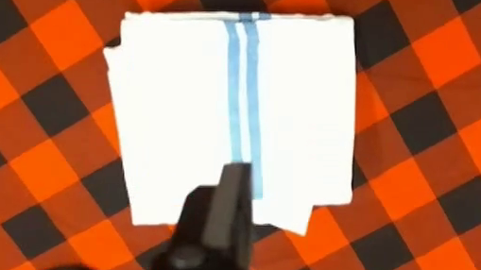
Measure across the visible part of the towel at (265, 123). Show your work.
Physical span ≈ 18.1 cm
Edge pixels: (116, 118), (354, 126)
Span in the image = sqrt((354 - 116)^2 + (126 - 118)^2) = 238 px
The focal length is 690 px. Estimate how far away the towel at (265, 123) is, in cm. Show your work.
Distance = focal length * physical span / span in the image = 690 * 18.1 / 238 = 52.5 cm
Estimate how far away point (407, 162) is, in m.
0.551
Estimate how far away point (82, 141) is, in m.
0.549
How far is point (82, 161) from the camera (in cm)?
55.5
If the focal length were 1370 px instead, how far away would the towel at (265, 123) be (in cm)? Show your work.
Distance = focal length * physical span / span in the image = 1370 * 18.1 / 238 = 104.2 cm
